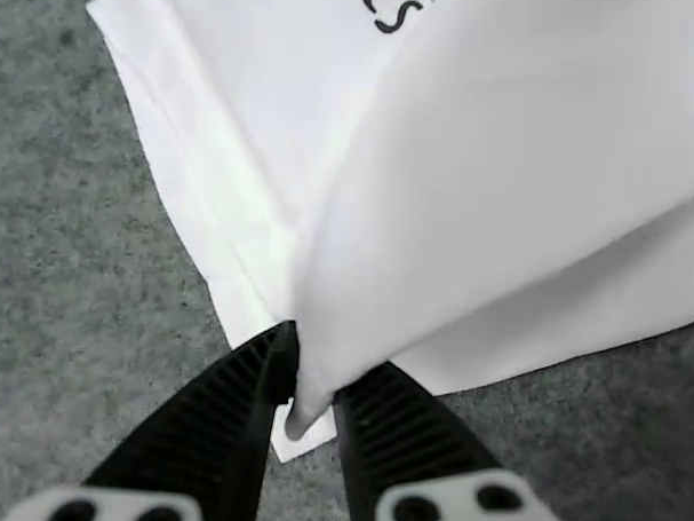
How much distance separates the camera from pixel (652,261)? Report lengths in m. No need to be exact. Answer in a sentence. Measured from the camera, pixel (652,261) is 0.14 meters away.
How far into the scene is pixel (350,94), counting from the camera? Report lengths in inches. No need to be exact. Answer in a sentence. The estimated depth of pixel (350,94) from the camera is 6 inches.
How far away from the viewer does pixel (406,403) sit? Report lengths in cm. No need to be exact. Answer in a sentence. Pixel (406,403) appears at a camera distance of 10 centimeters.
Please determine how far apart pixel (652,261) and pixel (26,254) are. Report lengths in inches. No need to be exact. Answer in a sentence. Measured point to point, pixel (652,261) and pixel (26,254) are 8 inches apart.
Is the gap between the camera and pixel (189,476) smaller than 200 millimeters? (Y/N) Y
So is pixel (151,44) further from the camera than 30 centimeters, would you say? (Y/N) N
